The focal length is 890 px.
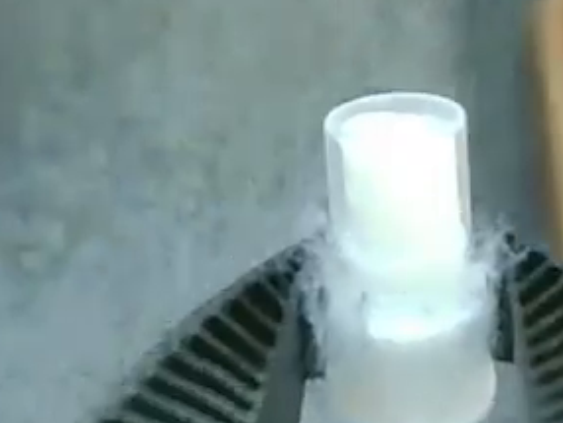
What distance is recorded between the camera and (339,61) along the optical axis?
0.984 ft

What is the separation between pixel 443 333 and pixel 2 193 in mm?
223

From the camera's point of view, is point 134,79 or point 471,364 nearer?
point 471,364

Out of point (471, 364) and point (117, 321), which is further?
point (117, 321)

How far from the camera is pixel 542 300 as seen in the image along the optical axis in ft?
0.376

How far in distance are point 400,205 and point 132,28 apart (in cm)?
21.7

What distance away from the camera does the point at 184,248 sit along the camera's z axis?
0.976 ft

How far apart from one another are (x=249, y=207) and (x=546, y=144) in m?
0.099

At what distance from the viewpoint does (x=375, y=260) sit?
11.9 cm

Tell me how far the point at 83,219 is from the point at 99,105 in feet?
0.128

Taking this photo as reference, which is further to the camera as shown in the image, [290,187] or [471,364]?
[290,187]

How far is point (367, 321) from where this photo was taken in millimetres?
121

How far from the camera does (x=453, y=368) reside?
121mm

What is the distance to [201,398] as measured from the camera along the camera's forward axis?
10.3 cm

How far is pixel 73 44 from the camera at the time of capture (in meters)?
0.315

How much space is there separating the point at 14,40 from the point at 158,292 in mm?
102

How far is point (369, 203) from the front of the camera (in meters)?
0.117

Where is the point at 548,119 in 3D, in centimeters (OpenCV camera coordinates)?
(8.2, -2.8, 26.5)

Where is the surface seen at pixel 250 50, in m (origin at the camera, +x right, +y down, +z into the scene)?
(-0.011, -0.055, 0.305)

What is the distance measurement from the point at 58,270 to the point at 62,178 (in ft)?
0.100

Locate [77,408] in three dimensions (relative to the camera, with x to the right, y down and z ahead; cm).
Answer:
(-6.2, 6.0, 29.4)
